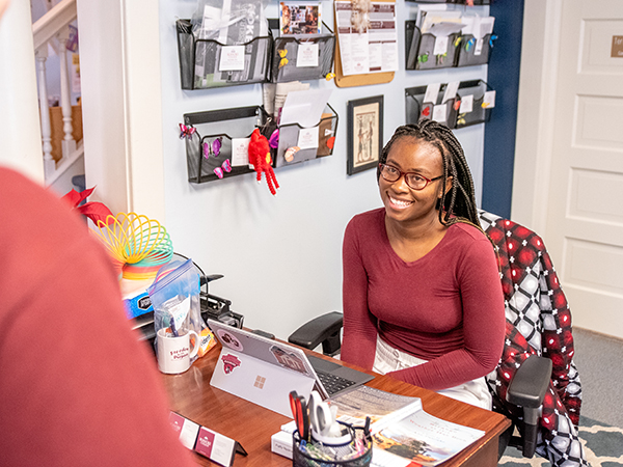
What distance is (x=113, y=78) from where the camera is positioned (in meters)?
1.96

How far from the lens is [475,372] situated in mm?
1812

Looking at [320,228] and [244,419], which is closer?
[244,419]

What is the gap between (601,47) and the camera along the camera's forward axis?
336 centimetres

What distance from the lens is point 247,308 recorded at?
252 centimetres

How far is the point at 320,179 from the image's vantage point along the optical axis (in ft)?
8.91

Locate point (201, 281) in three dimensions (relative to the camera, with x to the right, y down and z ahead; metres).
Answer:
(-0.31, 0.14, 2.01)

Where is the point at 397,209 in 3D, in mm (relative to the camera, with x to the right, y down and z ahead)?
(216, -62, 1829)

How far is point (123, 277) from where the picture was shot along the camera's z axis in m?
1.84

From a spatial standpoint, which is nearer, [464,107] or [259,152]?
[259,152]

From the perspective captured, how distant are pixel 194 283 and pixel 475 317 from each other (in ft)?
2.30

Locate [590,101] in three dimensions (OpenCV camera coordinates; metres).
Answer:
(1.31, -0.62, 3.45)

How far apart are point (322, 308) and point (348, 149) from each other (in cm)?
64

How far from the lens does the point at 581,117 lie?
349 centimetres

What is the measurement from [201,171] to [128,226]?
0.32 metres

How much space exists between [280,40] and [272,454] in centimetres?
143

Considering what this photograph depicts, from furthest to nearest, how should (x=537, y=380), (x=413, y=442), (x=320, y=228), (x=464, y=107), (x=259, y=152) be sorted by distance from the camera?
1. (x=464, y=107)
2. (x=320, y=228)
3. (x=259, y=152)
4. (x=537, y=380)
5. (x=413, y=442)

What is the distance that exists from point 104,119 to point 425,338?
42.8 inches

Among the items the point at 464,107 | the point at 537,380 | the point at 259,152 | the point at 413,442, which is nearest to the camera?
the point at 413,442

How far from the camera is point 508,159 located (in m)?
3.67

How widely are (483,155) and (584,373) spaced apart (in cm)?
119

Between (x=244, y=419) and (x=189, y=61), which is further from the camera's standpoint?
(x=189, y=61)

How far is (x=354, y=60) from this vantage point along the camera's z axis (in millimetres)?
2698
